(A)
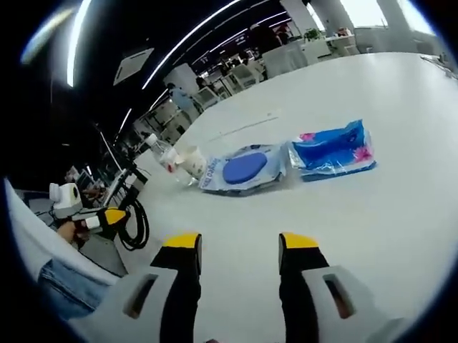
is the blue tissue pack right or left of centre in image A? right
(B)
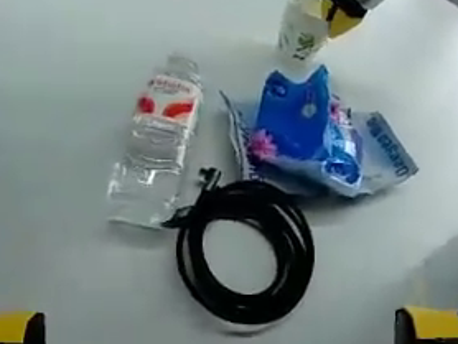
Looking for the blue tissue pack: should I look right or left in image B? right
